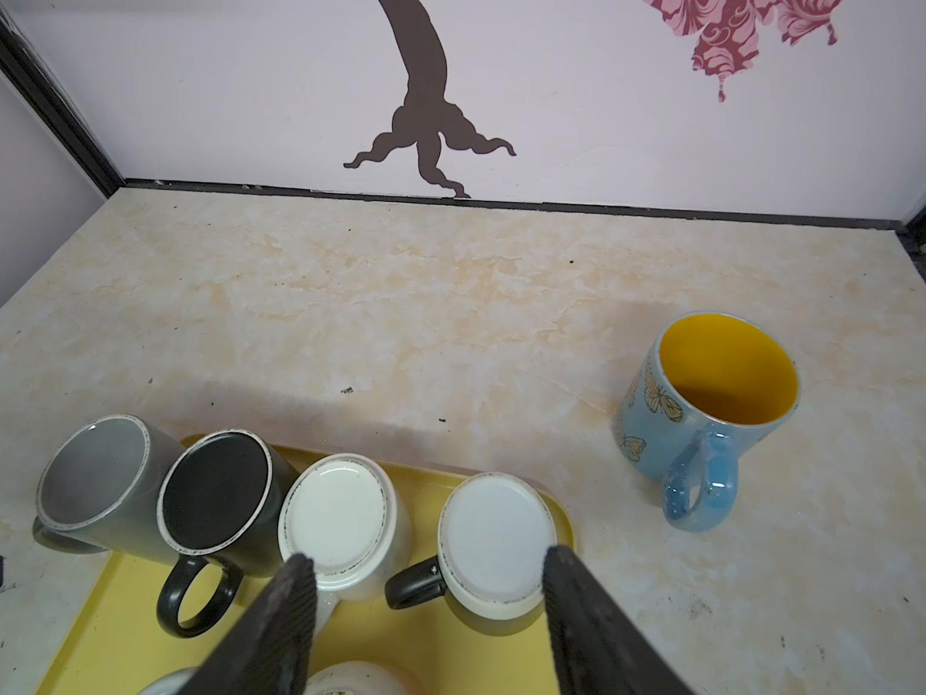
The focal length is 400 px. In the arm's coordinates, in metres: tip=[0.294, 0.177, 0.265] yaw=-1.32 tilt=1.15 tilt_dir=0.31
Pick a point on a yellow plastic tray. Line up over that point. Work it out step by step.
Yellow plastic tray: pixel (477, 674)
Where the gripper would land: (469, 646)
Offset right in the picture ≈ 0.005 m
Offset up in the picture ≈ -0.015 m
Picture right, in the arm's axes = (cos(yaw), sin(yaw)) = (cos(-1.32), sin(-1.32)) = (0.248, -0.969)
Picture up, in the arm's axes = (-sin(yaw), cos(yaw)) = (0.969, 0.248)
Move = offset right × picture right + offset up × picture up = 0.005 × (0.248, -0.969) + (-0.015) × (0.969, 0.248) = (-0.013, -0.009) m
Goal = tip + move = (0.294, 0.177) + (-0.013, -0.009) = (0.281, 0.168) m
Distance to move = √((-0.013)² + (-0.009)²) = 0.016 m
Lined up to begin with (within 0.02 m)? 0.016 < 0.02, so yes
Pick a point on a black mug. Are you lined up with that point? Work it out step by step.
Black mug: pixel (226, 484)
Where the gripper would land: (469, 646)
Offset right in the picture ≈ -0.155 m
Offset up in the picture ≈ 0.082 m
Picture right, in the arm's axes = (cos(yaw), sin(yaw)) = (cos(-1.32), sin(-1.32)) = (0.248, -0.969)
Picture up, in the arm's axes = (-sin(yaw), cos(yaw)) = (0.969, 0.248)
Move = offset right × picture right + offset up × picture up = -0.155 × (0.248, -0.969) + 0.082 × (0.969, 0.248) = (0.041, 0.171) m
Goal = tip + move = (0.294, 0.177) + (0.041, 0.171) = (0.335, 0.348) m
Distance to move = √(0.041² + 0.171²) = 0.176 m
Lined up (within 0.02 m)? 0.176 ≥ 0.02, so no
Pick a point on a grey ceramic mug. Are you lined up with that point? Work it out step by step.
Grey ceramic mug: pixel (103, 476)
Where the gripper would land: (469, 646)
Offset right in the picture ≈ -0.234 m
Offset up in the picture ≈ 0.086 m
Picture right, in the arm's axes = (cos(yaw), sin(yaw)) = (cos(-1.32), sin(-1.32)) = (0.248, -0.969)
Picture up, in the arm's axes = (-sin(yaw), cos(yaw)) = (0.969, 0.248)
Move = offset right × picture right + offset up × picture up = -0.234 × (0.248, -0.969) + 0.086 × (0.969, 0.248) = (0.025, 0.248) m
Goal = tip + move = (0.294, 0.177) + (0.025, 0.248) = (0.319, 0.425) m
Distance to move = √(0.025² + 0.248²) = 0.249 m
Lined up (within 0.02 m)? 0.249 ≥ 0.02, so no
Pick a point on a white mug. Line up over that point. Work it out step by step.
White mug: pixel (346, 521)
Where the gripper would land: (469, 646)
Offset right in the picture ≈ -0.072 m
Offset up in the picture ≈ 0.060 m
Picture right, in the arm's axes = (cos(yaw), sin(yaw)) = (cos(-1.32), sin(-1.32)) = (0.248, -0.969)
Picture up, in the arm's axes = (-sin(yaw), cos(yaw)) = (0.969, 0.248)
Move = offset right × picture right + offset up × picture up = -0.072 × (0.248, -0.969) + 0.060 × (0.969, 0.248) = (0.040, 0.085) m
Goal = tip + move = (0.294, 0.177) + (0.040, 0.085) = (0.334, 0.262) m
Distance to move = √(0.040² + 0.085²) = 0.094 m
Lined up to begin with (within 0.02 m)? 0.094 ≥ 0.02, so no
